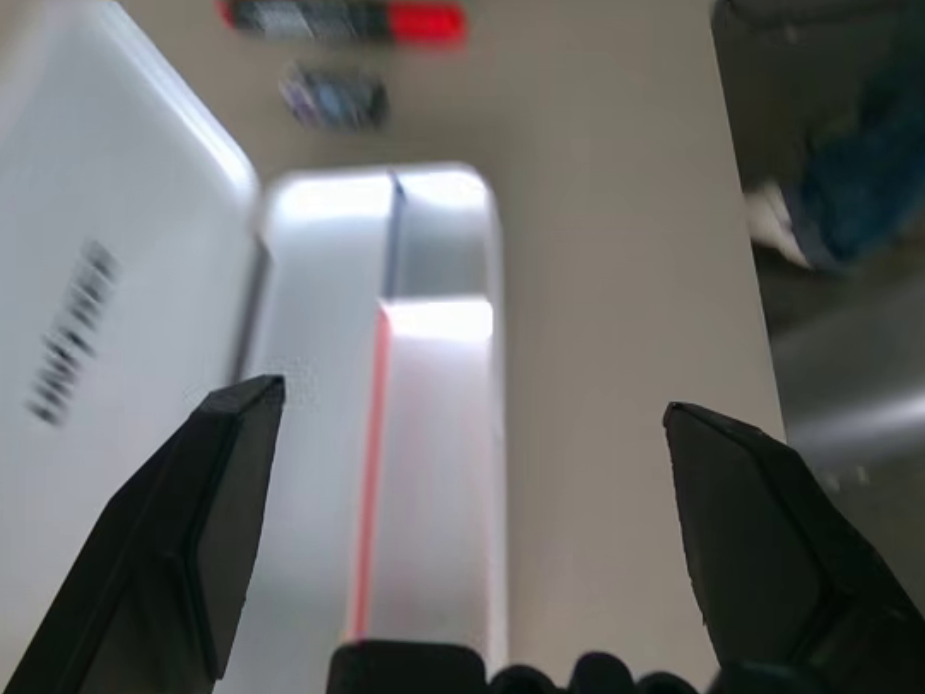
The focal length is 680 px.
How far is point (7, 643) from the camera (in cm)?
14.5
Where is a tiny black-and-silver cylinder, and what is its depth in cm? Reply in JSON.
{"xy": [334, 96], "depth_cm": 29.0}
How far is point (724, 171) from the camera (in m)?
0.26
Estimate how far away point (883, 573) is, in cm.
7.7
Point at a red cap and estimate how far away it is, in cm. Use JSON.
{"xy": [428, 23], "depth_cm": 31.2}
